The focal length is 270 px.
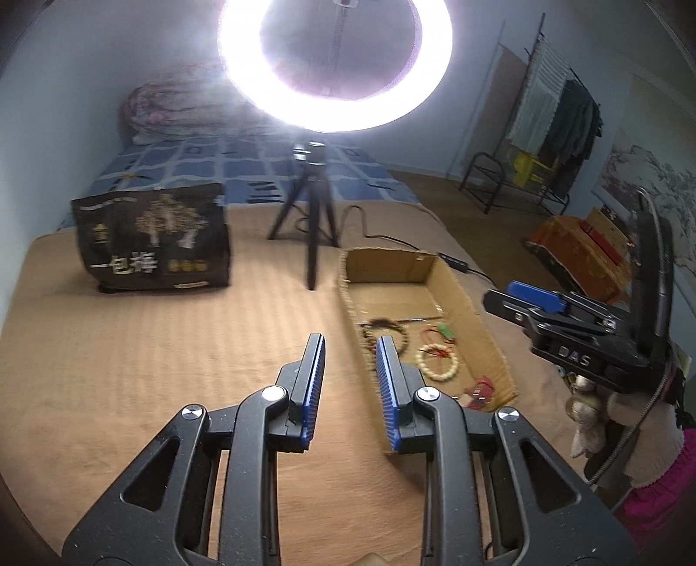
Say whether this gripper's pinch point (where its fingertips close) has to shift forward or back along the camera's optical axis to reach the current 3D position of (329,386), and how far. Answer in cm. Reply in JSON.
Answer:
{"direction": "forward", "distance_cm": 15.1}

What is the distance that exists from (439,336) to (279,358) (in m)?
0.22

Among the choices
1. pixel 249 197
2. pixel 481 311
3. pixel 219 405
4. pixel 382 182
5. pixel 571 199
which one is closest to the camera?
pixel 219 405

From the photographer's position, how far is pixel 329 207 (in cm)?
40.5

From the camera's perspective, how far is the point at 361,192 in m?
0.69

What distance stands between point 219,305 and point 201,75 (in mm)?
890

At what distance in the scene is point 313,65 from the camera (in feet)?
0.77

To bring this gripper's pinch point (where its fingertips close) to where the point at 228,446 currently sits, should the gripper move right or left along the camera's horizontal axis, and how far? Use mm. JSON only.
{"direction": "left", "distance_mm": 36}

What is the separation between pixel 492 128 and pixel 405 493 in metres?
2.46

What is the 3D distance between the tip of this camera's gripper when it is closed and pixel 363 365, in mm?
153

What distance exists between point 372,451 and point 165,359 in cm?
25.4

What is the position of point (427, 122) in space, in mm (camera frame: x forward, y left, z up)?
(1640, -563, 1085)

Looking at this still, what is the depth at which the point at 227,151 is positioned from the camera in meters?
0.74

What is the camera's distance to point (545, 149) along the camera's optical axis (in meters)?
1.62

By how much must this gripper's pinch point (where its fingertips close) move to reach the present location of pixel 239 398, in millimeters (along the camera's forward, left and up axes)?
(115, 116, -96)

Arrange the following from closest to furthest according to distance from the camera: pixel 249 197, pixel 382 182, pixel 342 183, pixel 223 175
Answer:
pixel 249 197 → pixel 223 175 → pixel 342 183 → pixel 382 182

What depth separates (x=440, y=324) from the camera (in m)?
0.38

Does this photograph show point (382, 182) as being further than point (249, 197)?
Yes

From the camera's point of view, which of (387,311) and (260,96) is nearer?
(260,96)

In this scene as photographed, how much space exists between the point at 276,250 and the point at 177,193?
20.2 cm

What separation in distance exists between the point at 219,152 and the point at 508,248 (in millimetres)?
1554

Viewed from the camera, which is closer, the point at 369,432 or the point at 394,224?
the point at 369,432

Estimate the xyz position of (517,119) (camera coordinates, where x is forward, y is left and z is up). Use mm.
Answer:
(1344, -1157, 1064)

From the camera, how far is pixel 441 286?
40.2 centimetres

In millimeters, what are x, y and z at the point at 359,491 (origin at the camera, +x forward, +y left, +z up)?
(199, -11, -212)

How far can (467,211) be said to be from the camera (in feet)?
5.36

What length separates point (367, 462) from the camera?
0.737 ft
